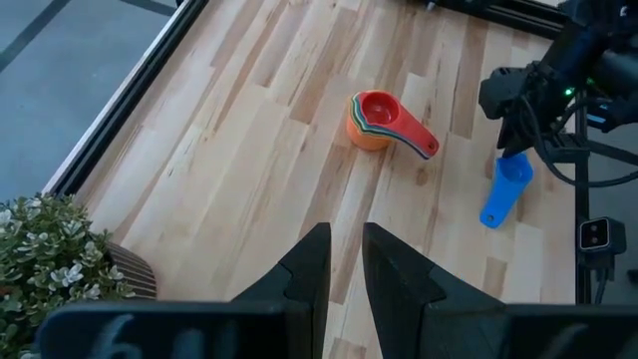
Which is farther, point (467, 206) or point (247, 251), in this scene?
point (467, 206)

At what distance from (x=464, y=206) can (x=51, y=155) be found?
5.281 feet

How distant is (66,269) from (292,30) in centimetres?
53.2

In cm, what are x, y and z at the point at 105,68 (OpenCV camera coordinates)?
(-104.0, -54.8, 153.9)

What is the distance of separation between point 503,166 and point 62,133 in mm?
1678

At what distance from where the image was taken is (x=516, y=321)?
0.036 metres

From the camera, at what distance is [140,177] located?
1.552ft

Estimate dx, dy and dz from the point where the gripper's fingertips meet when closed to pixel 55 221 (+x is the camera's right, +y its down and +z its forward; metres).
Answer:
(-0.232, 0.014, 0.157)

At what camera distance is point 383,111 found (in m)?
0.499

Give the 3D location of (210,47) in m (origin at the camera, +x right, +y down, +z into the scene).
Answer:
(-0.198, -0.242, 0.578)

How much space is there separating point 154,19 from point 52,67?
531mm

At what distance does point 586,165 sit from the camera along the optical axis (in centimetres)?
55.1

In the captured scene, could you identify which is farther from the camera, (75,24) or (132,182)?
(75,24)

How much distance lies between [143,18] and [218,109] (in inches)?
61.61

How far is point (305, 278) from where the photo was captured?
6.7cm

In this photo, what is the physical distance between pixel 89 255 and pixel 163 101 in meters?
0.329

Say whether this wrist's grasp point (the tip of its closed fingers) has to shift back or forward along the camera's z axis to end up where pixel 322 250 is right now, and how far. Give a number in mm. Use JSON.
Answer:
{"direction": "back", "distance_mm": 27}

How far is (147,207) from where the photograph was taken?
0.457 m

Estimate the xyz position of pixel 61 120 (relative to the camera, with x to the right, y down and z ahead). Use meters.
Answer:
(-1.151, -0.274, 1.415)

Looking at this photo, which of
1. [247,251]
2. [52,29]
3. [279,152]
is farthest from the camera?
[52,29]

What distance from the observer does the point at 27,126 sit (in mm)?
1389

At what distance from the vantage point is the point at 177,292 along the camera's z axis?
419 millimetres

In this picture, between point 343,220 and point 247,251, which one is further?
point 343,220

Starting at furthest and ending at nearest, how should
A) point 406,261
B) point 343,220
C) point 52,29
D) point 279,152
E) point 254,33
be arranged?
point 52,29
point 254,33
point 279,152
point 343,220
point 406,261

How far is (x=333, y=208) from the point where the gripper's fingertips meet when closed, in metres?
0.373

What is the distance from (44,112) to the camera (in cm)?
142.4

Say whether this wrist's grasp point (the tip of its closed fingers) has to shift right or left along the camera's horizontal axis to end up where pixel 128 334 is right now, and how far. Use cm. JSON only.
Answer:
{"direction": "left", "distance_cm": 3.2}
